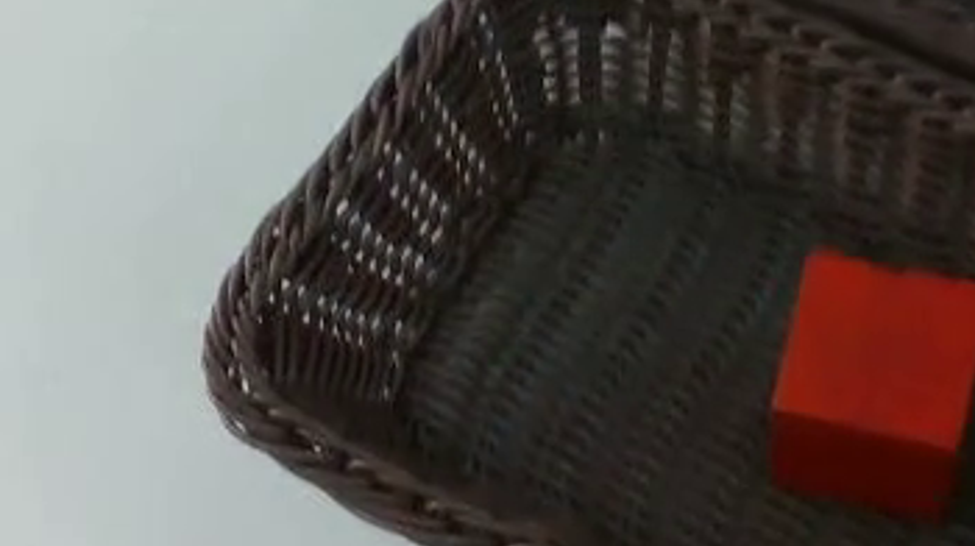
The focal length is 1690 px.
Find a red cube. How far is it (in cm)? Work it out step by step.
Location: (884, 344)
Edges: (851, 499), (901, 271)
Size in the image = √((901 - 851)² + (499 - 271)²) = 233 px
Physical size ≈ 6.5 cm
Distance = focal length × physical size / size in the image = 1690 × 6.5 / 233 = 47.1 cm
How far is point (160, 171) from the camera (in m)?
0.566
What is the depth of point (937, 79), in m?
0.483
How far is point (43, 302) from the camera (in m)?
0.544
